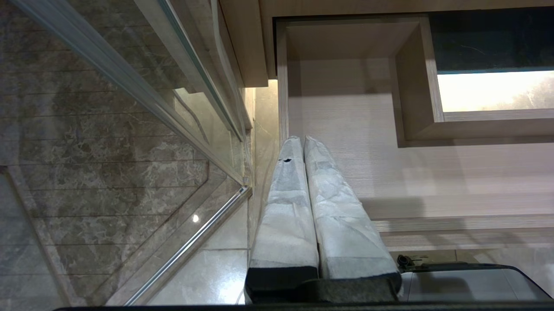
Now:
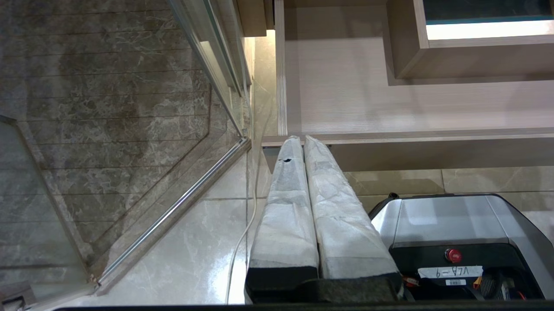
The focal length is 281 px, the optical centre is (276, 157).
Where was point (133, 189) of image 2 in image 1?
[130, 240]
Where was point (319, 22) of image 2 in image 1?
[324, 77]
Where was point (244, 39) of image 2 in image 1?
[244, 88]
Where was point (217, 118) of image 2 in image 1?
[216, 163]
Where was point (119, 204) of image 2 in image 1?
[115, 256]
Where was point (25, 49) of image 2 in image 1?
[18, 87]
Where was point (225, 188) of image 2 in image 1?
[225, 238]
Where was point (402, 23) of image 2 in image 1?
[413, 85]
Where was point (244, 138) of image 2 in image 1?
[245, 187]
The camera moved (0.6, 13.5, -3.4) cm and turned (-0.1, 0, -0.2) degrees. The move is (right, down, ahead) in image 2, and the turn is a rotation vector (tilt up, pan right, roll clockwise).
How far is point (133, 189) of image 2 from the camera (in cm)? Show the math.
Same point in image 1: (130, 240)
Lens distortion: small
With the camera's turn undone = (130, 240) rotated by (0.1, 0, 0.2) degrees = (130, 239)
Shift in y = 239 - 189 = 50 px
Pixels from centre = 239 - 157 = 82 px
Depth = (focal length * move down - pixels from centre * move ahead) / shift = (281 * 13.5 - 82 * (-3.4)) / 50 = (3793.5 - (-278.8)) / 50 = 4072.3 / 50 = 81.4 cm
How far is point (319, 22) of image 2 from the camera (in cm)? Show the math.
Same point in image 1: (324, 77)
Lens distortion: small
With the camera's turn undone = (324, 77) rotated by (0.1, 0, 0.2) degrees = (324, 77)
Shift in y = 77 - 22 = 55 px
Pixels from centre = 77 - 157 = -80 px
Depth = (focal length * move down - pixels from centre * move ahead) / shift = (281 * 13.5 - (-80) * (-3.4)) / 55 = (3793.5 - 272) / 55 = 3521.5 / 55 = 64.0 cm
